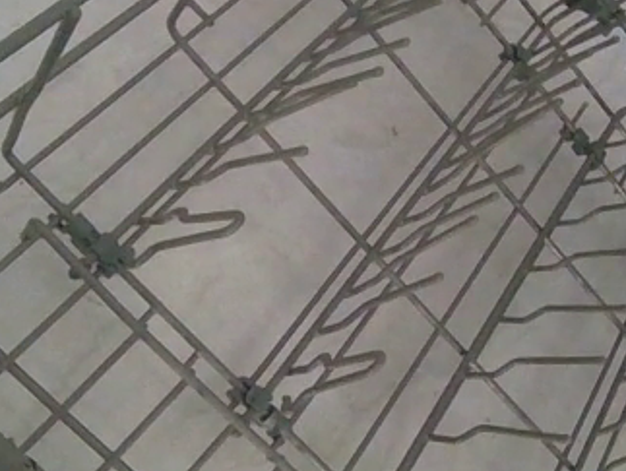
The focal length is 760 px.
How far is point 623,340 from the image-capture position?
552mm

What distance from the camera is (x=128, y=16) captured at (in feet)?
1.18

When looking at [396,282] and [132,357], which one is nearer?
[132,357]

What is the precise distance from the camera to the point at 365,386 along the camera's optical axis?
0.44 m

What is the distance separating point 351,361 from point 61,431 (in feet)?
0.52

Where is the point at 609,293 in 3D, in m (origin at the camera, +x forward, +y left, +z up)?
(0.558, -0.221, -0.043)

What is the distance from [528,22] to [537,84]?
0.245 feet

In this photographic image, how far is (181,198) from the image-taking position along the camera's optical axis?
414mm

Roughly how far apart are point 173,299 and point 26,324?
0.240 ft

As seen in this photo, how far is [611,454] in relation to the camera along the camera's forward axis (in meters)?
0.51

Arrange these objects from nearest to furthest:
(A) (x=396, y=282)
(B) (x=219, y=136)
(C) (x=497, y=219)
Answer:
(B) (x=219, y=136) → (A) (x=396, y=282) → (C) (x=497, y=219)

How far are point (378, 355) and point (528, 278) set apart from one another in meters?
0.15

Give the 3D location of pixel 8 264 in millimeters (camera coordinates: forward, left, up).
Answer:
(359, 142, -14)

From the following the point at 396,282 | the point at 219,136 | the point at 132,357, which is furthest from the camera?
the point at 396,282

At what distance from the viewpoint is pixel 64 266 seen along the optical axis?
0.37 metres

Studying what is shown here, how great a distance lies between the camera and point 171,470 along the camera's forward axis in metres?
0.37

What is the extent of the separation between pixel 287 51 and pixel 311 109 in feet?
0.13

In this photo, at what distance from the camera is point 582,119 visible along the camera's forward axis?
1.945 feet

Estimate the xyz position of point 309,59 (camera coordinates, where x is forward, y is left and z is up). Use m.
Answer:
(0.477, 0.002, 0.110)

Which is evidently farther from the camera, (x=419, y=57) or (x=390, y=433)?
(x=419, y=57)

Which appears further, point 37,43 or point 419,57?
point 419,57

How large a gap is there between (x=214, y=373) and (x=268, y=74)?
18.3 cm

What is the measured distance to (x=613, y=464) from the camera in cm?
46.9
